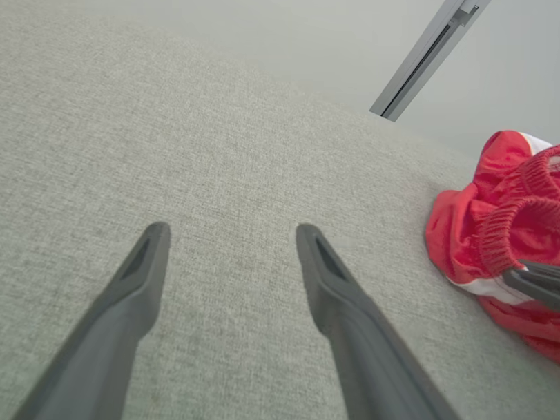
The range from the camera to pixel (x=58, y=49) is 222 mm.
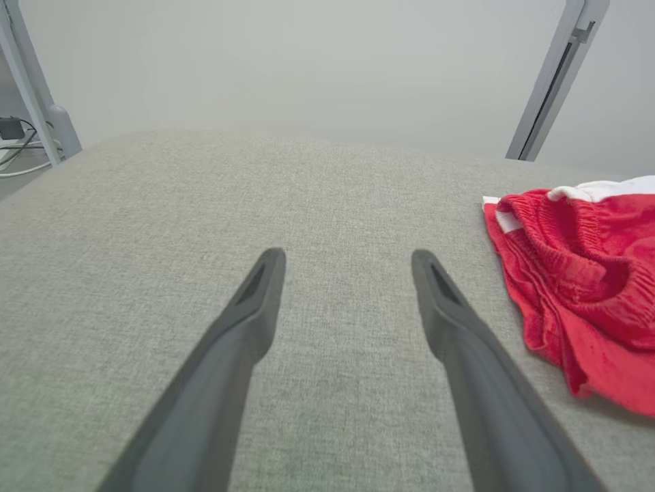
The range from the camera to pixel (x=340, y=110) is 651 mm.
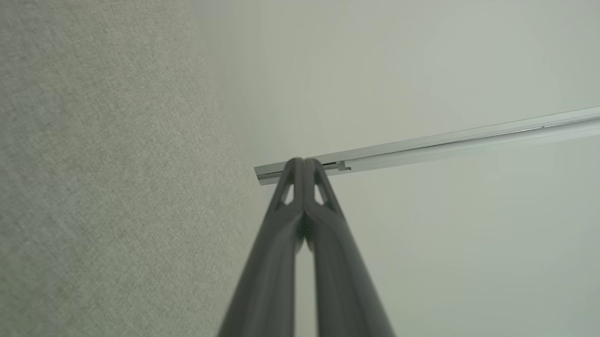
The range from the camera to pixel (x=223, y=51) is 646 mm.
